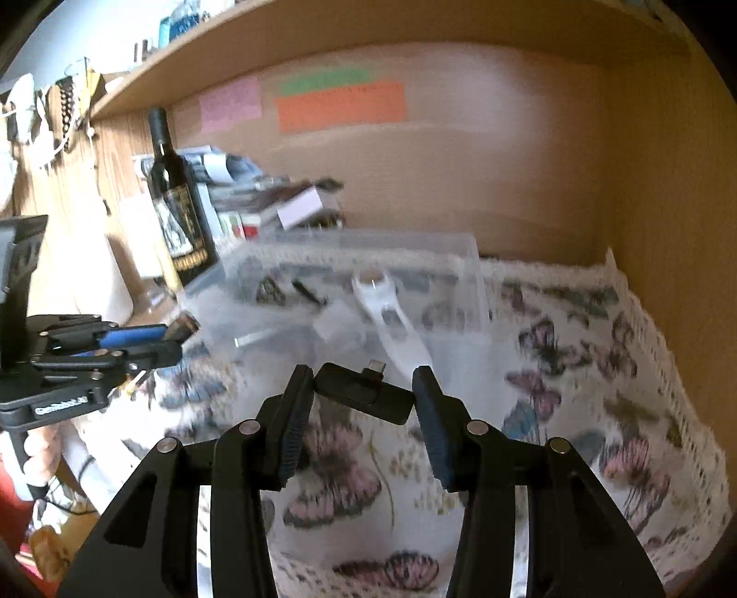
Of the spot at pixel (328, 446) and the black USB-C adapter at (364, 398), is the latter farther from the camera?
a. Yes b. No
b
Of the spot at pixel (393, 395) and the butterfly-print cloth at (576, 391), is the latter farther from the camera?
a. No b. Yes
b
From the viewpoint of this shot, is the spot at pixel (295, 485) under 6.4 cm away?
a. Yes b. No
b
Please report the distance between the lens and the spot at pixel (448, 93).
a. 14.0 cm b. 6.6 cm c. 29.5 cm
c
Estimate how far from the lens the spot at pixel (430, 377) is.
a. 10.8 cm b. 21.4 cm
a
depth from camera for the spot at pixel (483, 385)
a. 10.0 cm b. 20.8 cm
b
